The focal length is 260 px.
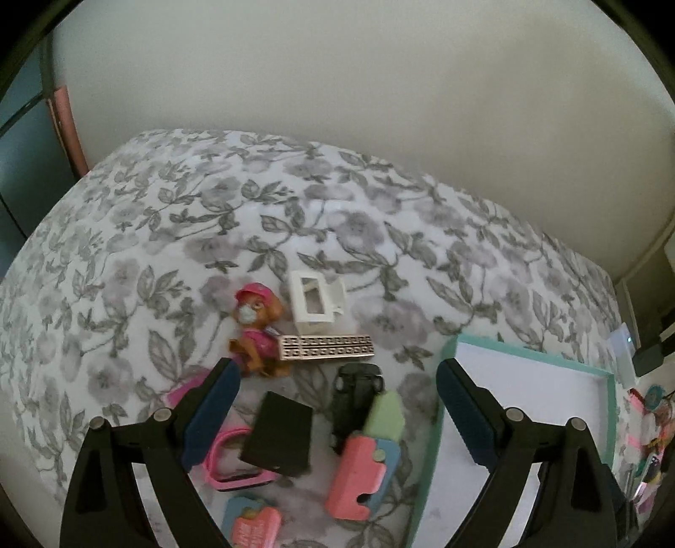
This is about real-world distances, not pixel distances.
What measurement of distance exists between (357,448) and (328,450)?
0.133ft

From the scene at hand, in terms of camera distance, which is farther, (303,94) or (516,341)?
(303,94)

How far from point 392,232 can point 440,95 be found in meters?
0.268

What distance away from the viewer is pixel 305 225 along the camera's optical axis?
0.983 ft

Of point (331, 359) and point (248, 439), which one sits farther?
point (331, 359)

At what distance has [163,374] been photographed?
191mm

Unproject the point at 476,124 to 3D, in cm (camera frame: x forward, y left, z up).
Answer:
(32.0, -23.4, 27.6)

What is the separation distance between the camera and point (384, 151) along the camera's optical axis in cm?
41.3

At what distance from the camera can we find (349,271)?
0.879ft

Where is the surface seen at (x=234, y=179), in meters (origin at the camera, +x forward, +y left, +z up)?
(0.349, 0.155, 0.168)

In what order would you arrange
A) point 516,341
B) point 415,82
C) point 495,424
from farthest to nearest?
point 415,82 → point 516,341 → point 495,424

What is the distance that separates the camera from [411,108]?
0.344m

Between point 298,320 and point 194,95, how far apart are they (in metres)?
0.609

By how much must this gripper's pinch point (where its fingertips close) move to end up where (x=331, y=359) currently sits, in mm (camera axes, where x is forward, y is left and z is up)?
(68, 4, -20)

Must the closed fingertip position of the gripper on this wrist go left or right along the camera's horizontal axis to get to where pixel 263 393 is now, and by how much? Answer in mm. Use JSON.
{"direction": "left", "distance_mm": 60}

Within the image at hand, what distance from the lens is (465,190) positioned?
383mm

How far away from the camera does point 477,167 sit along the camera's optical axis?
369 mm

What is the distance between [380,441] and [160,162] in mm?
570

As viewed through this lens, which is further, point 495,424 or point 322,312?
point 322,312

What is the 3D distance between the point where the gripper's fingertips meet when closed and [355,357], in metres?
0.078

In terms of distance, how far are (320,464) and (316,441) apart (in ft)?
0.063

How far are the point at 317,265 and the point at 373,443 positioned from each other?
0.179 m

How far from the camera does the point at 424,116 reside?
34.7 centimetres

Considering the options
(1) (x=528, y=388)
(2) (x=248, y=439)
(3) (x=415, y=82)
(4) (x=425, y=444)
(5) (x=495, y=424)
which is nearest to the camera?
(5) (x=495, y=424)

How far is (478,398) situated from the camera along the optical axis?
7.7 cm

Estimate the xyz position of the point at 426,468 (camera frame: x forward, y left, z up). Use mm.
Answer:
(160, -71, -141)

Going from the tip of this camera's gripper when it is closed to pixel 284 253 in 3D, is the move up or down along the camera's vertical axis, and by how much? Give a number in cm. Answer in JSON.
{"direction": "up", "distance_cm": 7.4}
